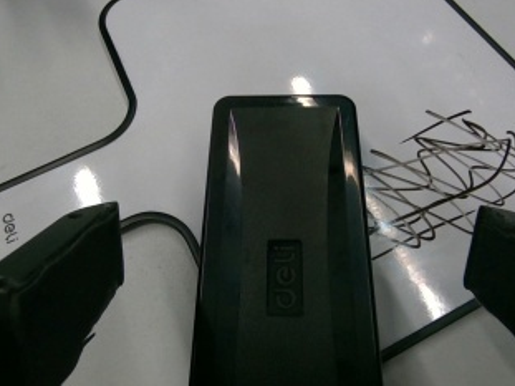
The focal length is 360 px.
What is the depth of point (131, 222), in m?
0.140
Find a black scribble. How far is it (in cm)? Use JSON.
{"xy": [428, 191], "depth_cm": 14.0}
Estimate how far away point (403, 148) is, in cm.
14.7
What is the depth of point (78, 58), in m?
0.179
